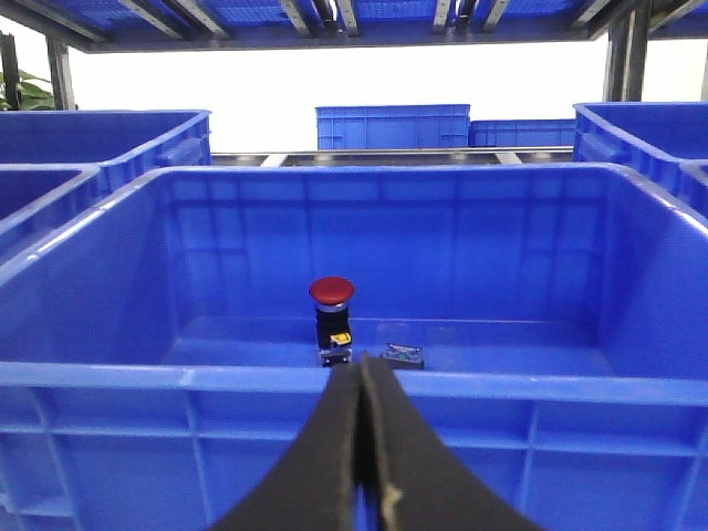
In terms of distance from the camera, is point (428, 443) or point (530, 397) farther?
point (530, 397)

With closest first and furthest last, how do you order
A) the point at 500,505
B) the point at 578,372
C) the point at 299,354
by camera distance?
the point at 500,505
the point at 578,372
the point at 299,354

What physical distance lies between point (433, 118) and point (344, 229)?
3.286ft

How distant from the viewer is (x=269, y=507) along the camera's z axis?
0.066 metres

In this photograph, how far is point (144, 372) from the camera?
0.715 feet

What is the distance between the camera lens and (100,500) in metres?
0.244

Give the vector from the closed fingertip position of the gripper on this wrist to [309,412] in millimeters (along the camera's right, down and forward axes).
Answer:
(-20, 32, 101)

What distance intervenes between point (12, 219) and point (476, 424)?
1.178ft

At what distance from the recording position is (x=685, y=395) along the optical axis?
0.647 ft

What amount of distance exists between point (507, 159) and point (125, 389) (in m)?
0.943

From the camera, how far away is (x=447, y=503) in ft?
0.217

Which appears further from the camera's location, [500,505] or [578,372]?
[578,372]

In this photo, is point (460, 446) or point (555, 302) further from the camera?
point (555, 302)

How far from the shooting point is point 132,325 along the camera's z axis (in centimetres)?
43.9

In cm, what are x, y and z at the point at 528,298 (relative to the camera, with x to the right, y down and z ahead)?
(16.3, 4.2, 52.0)

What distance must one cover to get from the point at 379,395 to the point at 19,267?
30.0cm

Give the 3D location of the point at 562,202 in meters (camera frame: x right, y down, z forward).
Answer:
(0.181, -0.045, 0.482)

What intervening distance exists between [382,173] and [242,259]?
0.161 metres

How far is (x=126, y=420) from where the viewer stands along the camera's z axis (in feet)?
0.741

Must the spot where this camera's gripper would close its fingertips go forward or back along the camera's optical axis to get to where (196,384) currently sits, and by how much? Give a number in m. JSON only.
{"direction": "forward", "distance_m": 0.094}

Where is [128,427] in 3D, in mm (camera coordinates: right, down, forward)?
(-95, 72, 226)

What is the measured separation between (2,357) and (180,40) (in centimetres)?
196.4

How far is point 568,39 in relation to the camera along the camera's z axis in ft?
6.029

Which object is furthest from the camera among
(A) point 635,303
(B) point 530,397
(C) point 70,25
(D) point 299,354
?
(C) point 70,25

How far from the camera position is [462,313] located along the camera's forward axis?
0.532 meters

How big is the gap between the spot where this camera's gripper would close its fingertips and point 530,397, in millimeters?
105

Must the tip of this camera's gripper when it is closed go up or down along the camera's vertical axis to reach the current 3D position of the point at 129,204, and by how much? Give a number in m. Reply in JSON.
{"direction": "up", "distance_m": 0.072}
